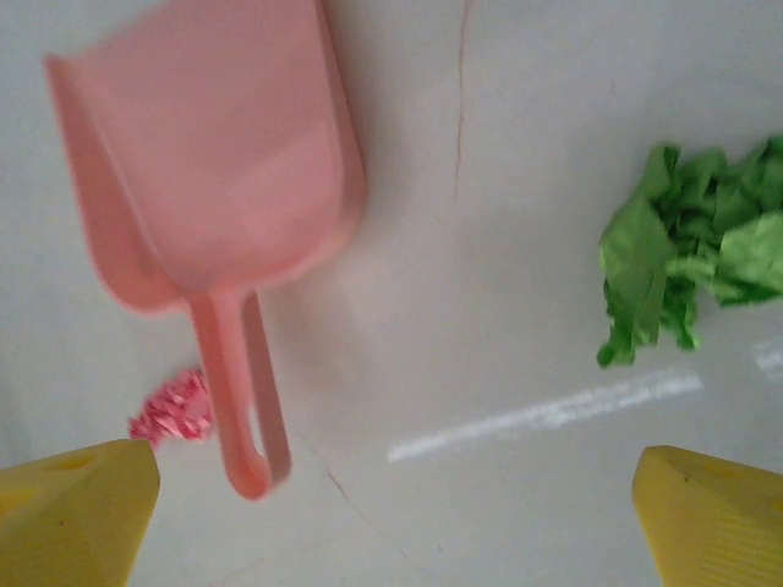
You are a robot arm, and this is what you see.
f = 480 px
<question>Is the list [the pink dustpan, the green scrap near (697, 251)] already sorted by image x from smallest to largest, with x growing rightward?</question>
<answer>Yes.</answer>
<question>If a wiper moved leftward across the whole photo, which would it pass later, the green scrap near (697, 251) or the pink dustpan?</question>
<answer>The pink dustpan.</answer>
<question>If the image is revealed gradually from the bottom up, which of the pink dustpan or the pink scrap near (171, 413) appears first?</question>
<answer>The pink scrap.</answer>
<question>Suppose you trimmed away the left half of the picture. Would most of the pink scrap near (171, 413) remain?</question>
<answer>No.</answer>
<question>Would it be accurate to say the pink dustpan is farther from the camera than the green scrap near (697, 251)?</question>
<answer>Yes.</answer>
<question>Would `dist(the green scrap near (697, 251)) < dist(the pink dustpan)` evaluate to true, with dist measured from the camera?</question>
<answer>Yes.</answer>
